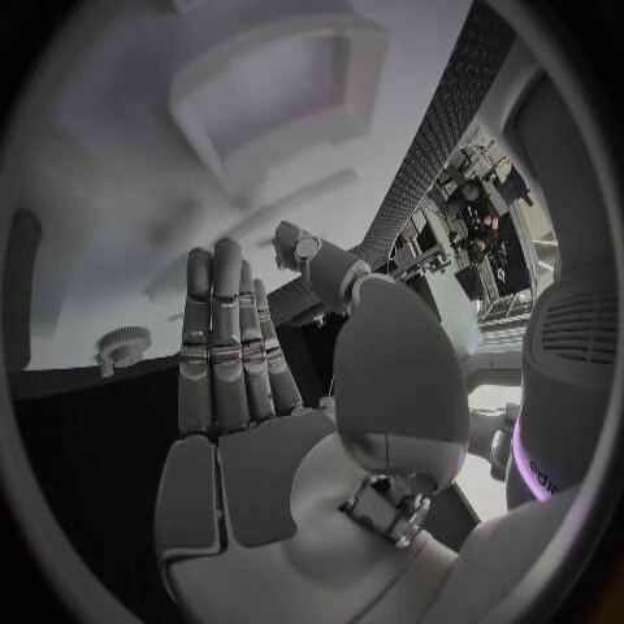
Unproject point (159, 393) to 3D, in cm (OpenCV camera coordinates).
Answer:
(-63.1, 27.8, 55.9)

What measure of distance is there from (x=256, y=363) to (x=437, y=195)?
261.4 cm

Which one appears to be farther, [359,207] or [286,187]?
[359,207]

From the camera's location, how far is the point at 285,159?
0.259 feet

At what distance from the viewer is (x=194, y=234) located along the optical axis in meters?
0.091

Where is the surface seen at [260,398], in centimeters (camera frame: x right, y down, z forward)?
(-2.5, 3.7, 8.8)

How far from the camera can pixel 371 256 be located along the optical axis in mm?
400

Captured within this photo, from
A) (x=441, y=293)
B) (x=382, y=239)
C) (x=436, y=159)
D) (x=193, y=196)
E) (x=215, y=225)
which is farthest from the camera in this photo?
(x=441, y=293)

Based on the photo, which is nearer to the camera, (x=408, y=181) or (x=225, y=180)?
(x=225, y=180)

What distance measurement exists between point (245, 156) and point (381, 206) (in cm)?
17.8

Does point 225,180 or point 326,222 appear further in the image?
point 326,222

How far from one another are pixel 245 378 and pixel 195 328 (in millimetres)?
34

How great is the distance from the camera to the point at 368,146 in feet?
0.299

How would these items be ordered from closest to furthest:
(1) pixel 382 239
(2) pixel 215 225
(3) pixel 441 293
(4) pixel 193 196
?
(4) pixel 193 196 < (2) pixel 215 225 < (1) pixel 382 239 < (3) pixel 441 293

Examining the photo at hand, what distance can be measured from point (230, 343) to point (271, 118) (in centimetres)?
8.5

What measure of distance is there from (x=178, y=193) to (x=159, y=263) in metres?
0.050

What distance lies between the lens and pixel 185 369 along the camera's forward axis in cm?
7.1

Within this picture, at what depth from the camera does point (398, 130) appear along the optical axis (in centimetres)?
8.4

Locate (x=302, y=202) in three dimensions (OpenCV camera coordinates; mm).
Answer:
(-4, -63, 118)

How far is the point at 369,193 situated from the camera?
14.4 cm

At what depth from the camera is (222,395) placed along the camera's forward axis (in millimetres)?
76

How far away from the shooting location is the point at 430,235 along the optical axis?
104.0 centimetres

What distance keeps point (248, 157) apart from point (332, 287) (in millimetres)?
65
